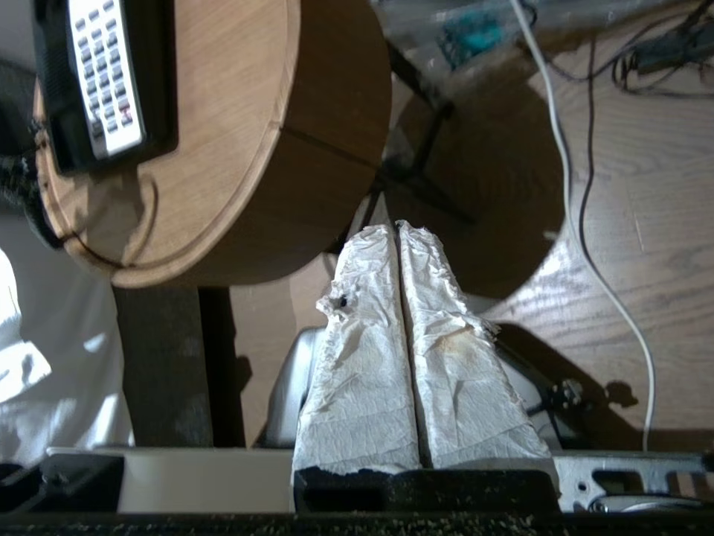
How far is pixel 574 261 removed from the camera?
83.0 cm

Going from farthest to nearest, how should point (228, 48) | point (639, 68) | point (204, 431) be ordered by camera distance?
point (204, 431) > point (639, 68) > point (228, 48)

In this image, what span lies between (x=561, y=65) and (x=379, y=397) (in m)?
0.941

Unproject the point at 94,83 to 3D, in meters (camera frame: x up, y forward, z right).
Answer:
(0.166, 0.427, -0.237)

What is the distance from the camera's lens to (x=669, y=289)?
0.755 metres

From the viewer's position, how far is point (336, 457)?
6.6 cm

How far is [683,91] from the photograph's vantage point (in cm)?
75.7

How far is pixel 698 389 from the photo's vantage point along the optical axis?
73.1 centimetres

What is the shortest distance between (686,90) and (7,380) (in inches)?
44.81

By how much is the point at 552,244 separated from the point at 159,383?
2.663 ft

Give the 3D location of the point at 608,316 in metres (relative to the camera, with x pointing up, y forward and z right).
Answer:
(-0.082, 0.799, 0.420)

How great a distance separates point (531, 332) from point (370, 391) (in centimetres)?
85.8

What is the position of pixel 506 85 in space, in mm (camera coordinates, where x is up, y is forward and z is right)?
(347, 910, 283)

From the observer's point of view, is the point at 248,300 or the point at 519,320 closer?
the point at 519,320

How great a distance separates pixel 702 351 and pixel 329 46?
28.39 inches

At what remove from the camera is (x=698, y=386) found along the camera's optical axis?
0.733 metres

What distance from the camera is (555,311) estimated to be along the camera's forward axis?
0.843m

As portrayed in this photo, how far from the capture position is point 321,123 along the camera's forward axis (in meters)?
0.388

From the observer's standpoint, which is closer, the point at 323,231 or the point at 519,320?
the point at 323,231

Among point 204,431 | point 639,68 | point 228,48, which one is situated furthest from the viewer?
point 204,431

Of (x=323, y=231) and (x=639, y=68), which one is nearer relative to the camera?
(x=323, y=231)

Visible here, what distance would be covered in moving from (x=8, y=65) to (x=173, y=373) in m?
0.640

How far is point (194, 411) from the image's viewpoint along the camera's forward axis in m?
1.031
